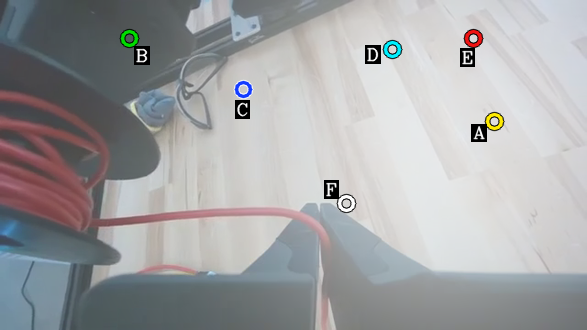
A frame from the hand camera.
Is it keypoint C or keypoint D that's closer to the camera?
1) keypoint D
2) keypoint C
1)
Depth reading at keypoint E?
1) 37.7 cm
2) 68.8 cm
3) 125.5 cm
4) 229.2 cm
1)
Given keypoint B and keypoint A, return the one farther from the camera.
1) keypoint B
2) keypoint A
2)
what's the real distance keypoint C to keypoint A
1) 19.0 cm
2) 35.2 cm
2)
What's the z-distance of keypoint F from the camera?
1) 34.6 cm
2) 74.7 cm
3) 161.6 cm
1)
